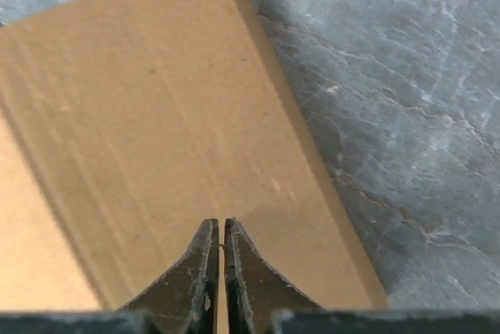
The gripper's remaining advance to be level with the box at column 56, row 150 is 2.3 centimeters.
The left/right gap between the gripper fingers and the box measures 5.5 centimeters left.
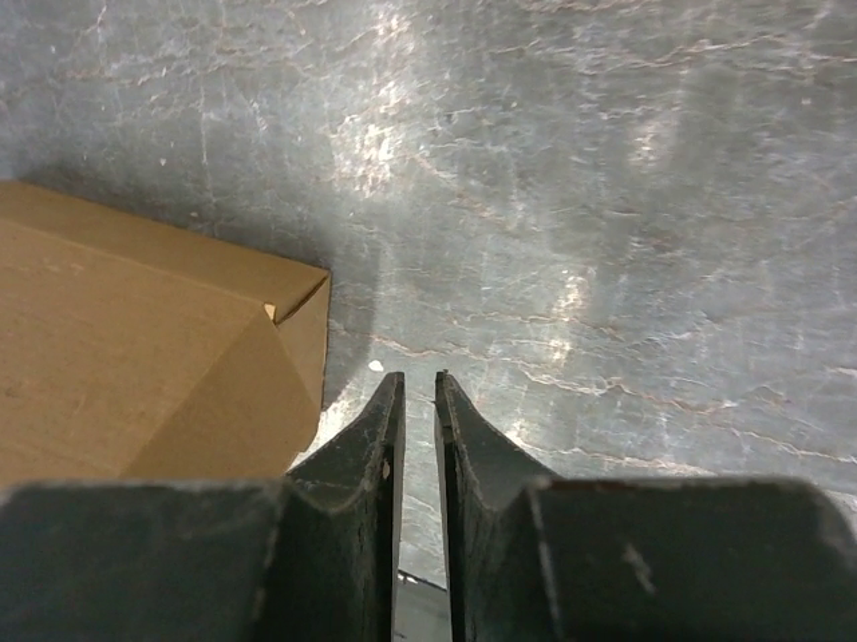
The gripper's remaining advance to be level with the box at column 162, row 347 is 2.3 centimeters.
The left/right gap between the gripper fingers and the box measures 8.5 centimeters left.
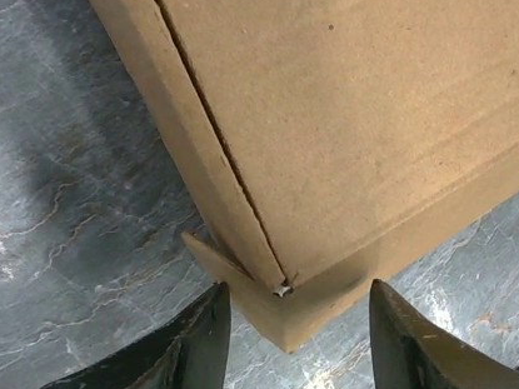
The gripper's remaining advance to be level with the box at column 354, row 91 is 1.7 centimeters.
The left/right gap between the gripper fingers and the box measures 1.4 centimeters right.
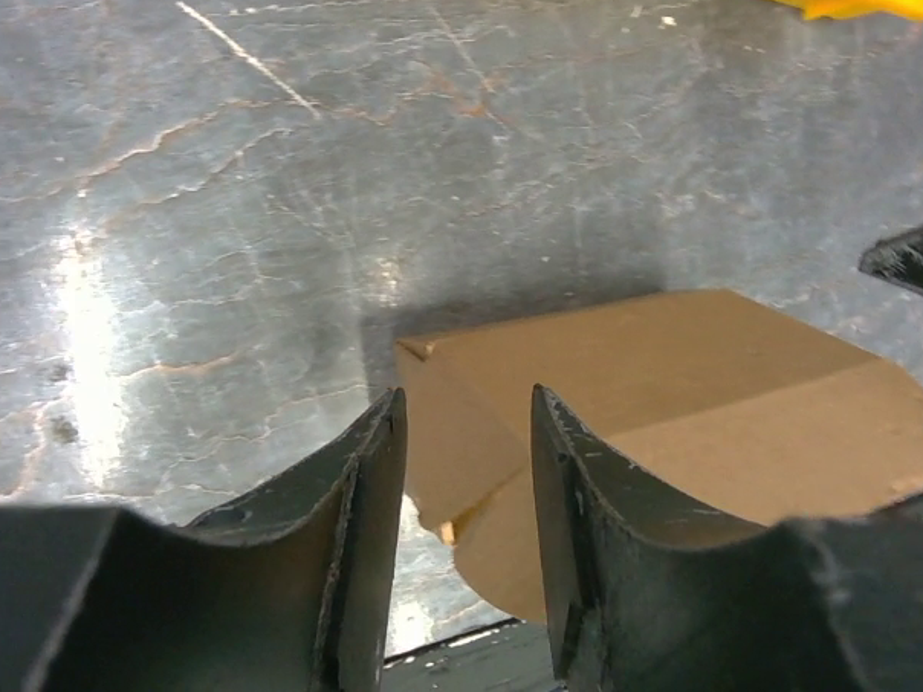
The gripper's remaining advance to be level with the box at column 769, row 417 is 3.3 centimeters.
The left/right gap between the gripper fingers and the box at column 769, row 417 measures 11.0 centimeters right.
